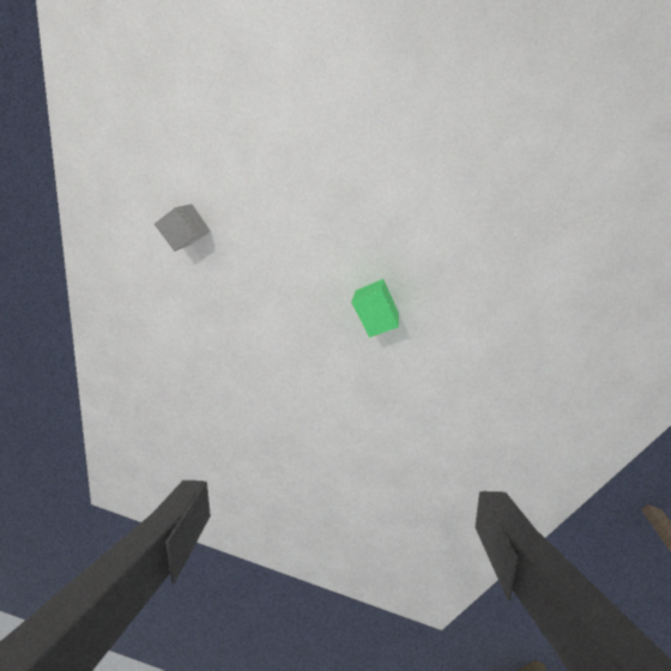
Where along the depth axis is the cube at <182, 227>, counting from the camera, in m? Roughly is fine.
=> 0.38 meters
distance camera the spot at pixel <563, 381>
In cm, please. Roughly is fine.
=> 43 centimeters
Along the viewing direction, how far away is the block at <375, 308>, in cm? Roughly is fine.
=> 38 centimeters
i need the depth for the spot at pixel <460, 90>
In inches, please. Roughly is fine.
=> 12 inches
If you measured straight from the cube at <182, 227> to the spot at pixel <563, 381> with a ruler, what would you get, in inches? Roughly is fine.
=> 20 inches
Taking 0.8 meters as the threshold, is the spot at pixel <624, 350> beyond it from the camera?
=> No
